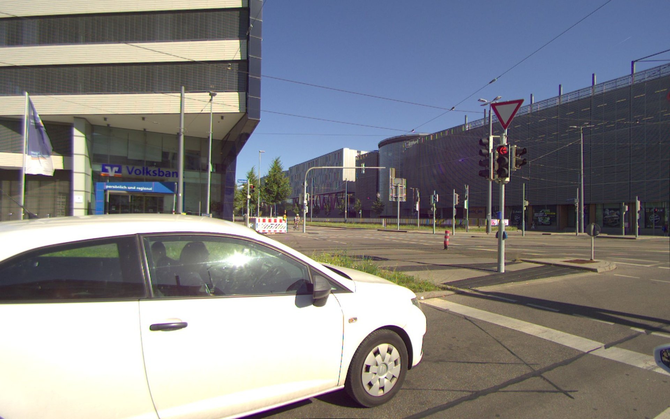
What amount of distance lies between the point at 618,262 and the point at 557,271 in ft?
11.1

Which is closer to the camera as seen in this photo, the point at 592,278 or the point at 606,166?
the point at 592,278

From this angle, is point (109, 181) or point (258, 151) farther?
point (258, 151)

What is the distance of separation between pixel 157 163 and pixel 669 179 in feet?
218

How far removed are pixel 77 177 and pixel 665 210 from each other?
71.2m

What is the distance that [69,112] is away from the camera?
85.9ft

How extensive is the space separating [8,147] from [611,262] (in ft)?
127

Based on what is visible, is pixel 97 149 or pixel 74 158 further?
pixel 97 149

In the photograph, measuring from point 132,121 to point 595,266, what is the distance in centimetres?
3173

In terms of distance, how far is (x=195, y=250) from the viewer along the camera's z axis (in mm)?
2760

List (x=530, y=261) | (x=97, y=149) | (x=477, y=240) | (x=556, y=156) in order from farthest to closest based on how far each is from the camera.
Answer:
(x=556, y=156) → (x=97, y=149) → (x=477, y=240) → (x=530, y=261)

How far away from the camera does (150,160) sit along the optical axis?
101ft

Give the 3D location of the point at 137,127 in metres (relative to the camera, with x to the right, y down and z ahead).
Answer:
(-17.75, -7.22, 30.48)

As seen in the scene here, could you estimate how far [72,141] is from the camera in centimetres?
2651

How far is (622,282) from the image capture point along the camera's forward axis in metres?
7.82

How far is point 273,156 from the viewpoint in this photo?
36.6m

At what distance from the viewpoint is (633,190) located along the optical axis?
2054 inches

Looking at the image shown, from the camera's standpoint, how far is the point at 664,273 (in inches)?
353

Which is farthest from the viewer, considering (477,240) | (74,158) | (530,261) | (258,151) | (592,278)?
(258,151)

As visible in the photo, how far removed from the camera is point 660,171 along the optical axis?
49500 mm

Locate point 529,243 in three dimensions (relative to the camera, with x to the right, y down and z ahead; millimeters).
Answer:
(10269, 1600, 18400)

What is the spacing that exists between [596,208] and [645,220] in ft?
22.5

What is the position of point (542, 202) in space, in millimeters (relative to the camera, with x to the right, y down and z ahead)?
(38432, -1761, 64344)
